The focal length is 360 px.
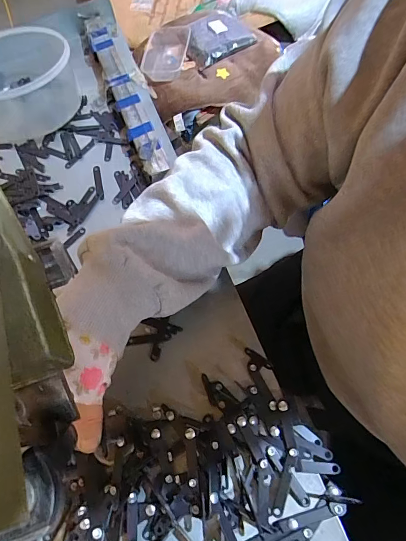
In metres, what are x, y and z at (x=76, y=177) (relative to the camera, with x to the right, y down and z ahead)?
(-0.159, -0.116, 0.455)

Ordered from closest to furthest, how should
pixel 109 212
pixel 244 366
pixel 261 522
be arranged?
1. pixel 261 522
2. pixel 244 366
3. pixel 109 212

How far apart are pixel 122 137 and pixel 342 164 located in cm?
30.4

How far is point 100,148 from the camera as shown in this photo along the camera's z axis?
0.47 m

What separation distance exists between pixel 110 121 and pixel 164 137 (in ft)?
0.33

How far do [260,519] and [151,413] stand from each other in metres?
0.12

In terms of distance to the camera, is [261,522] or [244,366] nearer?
[261,522]

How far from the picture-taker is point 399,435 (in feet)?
0.94

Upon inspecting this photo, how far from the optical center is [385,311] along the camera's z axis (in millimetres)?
256

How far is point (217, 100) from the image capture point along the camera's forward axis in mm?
934

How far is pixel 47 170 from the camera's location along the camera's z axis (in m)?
0.46

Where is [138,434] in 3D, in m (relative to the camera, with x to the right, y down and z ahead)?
(-0.055, 0.140, 0.301)

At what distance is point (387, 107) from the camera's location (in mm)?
220

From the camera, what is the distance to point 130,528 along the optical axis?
0.912 feet

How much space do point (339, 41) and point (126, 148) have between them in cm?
29.8

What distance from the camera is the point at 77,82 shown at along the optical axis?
0.54 meters

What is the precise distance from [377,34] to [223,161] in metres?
0.13

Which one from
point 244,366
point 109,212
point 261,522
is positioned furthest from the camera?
point 109,212

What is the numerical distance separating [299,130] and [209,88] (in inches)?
28.96

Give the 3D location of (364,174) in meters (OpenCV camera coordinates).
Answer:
(0.104, -0.062, 0.241)

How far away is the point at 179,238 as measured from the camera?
0.28 meters

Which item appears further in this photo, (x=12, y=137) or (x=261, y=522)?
(x=12, y=137)

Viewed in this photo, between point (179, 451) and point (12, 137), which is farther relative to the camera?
point (12, 137)
